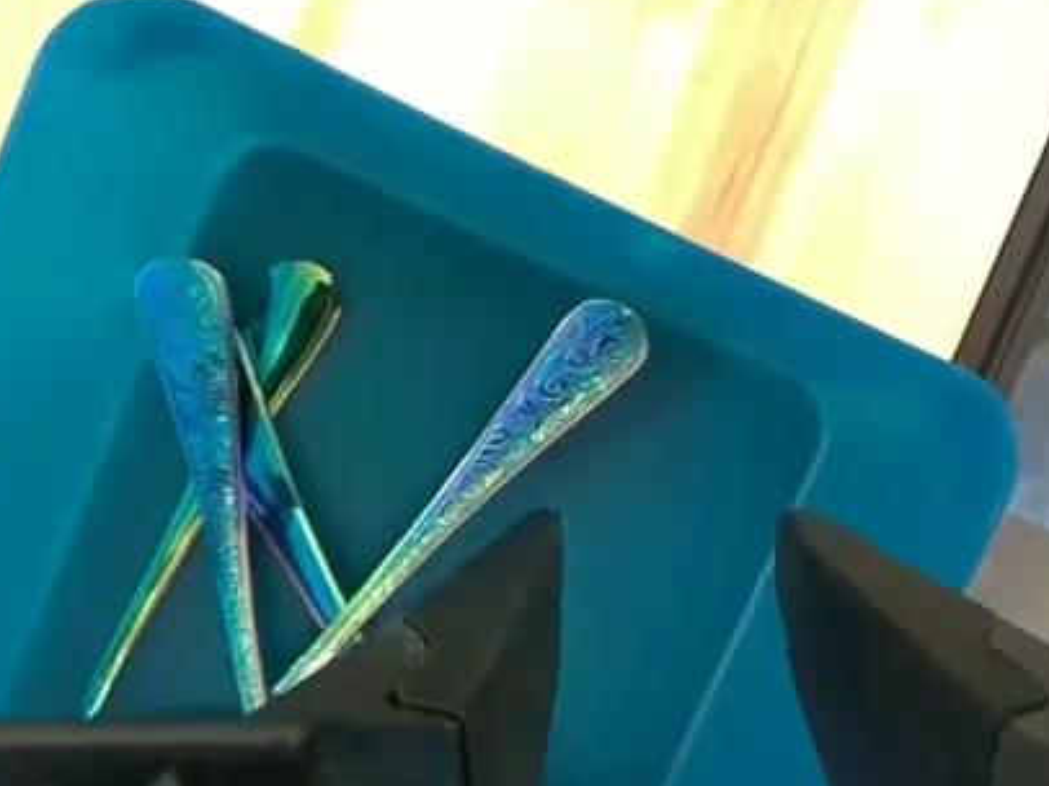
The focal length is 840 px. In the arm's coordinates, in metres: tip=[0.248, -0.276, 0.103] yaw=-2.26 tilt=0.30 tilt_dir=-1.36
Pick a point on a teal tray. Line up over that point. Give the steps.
Teal tray: pixel (47, 184)
Spot straight below the gripper: (565, 433)
Error right in the image ≈ -0.094 m
Error up in the image ≈ 0.053 m
Image right, in the arm's axes = (cos(yaw), sin(yaw)) = (cos(-2.26), sin(-2.26)) = (-0.636, -0.772)
Image up, in the arm's axes = (-sin(yaw), cos(yaw)) = (0.772, -0.636)
Move = error right × image right + error up × image up = -0.094 × (-0.636, -0.772) + 0.053 × (0.772, -0.636) = (0.101, 0.039) m
New position = tip + move = (0.248, -0.276) + (0.101, 0.039) = (0.349, -0.237) m
Length of the move = √(0.101² + 0.039²) = 0.108 m
Lined up to begin with (within 0.02 m)? 0.108 ≥ 0.02, so no
